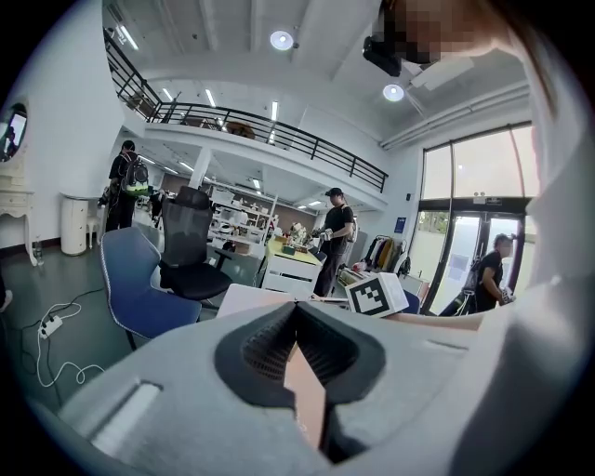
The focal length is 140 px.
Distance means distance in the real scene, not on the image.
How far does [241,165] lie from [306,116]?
2604mm

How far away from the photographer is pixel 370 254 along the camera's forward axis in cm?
360.4

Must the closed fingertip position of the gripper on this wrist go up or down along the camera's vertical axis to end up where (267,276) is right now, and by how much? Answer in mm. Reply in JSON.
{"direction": "down", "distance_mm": 231}

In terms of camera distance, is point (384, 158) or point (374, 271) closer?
point (374, 271)

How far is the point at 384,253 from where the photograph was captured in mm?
3196

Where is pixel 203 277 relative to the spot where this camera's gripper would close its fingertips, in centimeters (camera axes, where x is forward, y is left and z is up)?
(93.3, 80.0, -31.6)

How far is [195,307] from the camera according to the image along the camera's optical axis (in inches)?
27.92

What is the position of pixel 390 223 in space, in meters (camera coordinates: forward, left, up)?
(3.707, -2.774, 0.315)

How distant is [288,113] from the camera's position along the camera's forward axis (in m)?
4.379

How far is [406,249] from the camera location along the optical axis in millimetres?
3125

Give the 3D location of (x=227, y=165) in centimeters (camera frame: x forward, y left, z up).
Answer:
(438.5, 242.6, 241.1)

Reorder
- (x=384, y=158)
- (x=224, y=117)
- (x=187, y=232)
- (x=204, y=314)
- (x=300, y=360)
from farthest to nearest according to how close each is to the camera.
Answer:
(x=384, y=158), (x=224, y=117), (x=204, y=314), (x=187, y=232), (x=300, y=360)

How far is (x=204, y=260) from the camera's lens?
1299 millimetres

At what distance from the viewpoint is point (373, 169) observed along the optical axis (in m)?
4.072

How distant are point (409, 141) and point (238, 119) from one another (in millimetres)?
5301

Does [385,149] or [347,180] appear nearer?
[347,180]

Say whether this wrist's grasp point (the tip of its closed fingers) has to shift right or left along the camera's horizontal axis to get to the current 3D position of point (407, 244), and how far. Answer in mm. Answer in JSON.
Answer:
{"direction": "right", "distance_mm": 2911}

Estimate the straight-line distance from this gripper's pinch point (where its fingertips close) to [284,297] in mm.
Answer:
567

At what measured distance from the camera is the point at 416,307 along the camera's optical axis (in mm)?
802

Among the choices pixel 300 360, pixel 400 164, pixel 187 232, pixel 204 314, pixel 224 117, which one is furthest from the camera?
pixel 400 164

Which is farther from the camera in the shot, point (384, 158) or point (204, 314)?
point (384, 158)

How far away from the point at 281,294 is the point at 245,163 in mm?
4247

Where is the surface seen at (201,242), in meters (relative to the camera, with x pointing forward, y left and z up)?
(1.229, 0.933, -0.079)

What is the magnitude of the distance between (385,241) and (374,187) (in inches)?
75.87

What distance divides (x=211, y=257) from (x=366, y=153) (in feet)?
17.576

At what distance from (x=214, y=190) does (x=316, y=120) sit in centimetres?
366.2

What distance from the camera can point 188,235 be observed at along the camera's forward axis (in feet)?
3.614
